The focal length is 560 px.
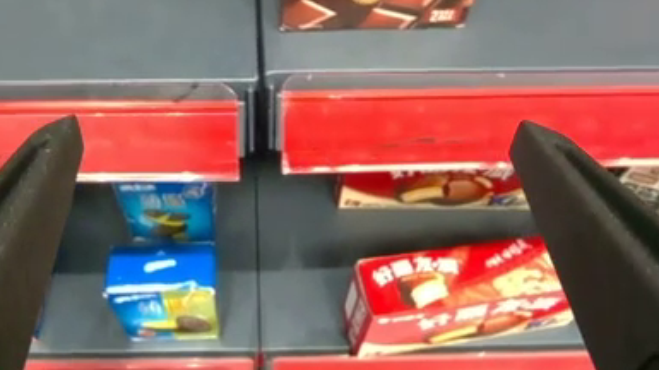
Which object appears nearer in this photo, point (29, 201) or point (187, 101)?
point (29, 201)

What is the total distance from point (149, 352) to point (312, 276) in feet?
0.599

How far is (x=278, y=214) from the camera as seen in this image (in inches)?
25.43

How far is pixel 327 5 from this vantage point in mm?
250

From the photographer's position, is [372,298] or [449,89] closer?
[449,89]

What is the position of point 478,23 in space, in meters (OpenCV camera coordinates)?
(0.070, -0.077, 0.274)

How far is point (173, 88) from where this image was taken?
241mm

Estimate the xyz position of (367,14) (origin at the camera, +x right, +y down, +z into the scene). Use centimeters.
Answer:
(1.7, -7.8, 25.7)

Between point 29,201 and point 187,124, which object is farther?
point 187,124

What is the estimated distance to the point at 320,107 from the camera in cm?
24.7

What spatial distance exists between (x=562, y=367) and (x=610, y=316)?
1.853 feet

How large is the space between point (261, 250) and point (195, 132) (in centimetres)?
38.7

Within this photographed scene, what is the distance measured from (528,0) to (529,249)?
0.300 meters

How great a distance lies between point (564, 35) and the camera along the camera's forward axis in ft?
0.897

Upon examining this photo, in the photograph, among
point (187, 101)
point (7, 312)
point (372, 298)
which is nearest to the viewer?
point (7, 312)

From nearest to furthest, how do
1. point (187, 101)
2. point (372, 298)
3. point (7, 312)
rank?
point (7, 312), point (187, 101), point (372, 298)

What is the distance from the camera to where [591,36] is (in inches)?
10.79

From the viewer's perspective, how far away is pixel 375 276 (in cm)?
51.1

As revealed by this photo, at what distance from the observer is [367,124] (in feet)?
0.838

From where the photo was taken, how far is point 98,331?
550 mm

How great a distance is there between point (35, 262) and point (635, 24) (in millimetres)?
285

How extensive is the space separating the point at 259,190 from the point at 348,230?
11.3cm

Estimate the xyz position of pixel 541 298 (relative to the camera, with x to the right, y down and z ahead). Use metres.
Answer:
(0.186, 0.100, 0.533)
